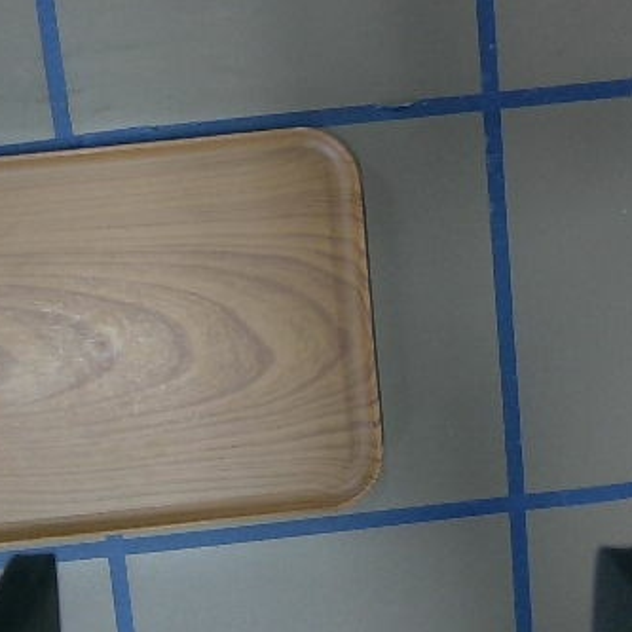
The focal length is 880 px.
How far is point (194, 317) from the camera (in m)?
0.51
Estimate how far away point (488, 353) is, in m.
0.52
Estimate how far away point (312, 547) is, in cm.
53.4
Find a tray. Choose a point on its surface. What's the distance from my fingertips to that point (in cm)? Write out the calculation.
Where the fingertips would meet: at (320, 573), depth ≈ 16.0 cm
Tray: at (114, 338), depth ≈ 51.2 cm
Forward = object depth - fingertip depth = 51.2 - 16.0 = 35.2 cm
Right of the fingertips ≈ -9.2 cm
Down from the fingertips ≈ -1.0 cm
Straight-line distance = √(forward² + right² + down²) = √(35.2² + (-9.2)² + (-1.0)²) = 36.4 cm
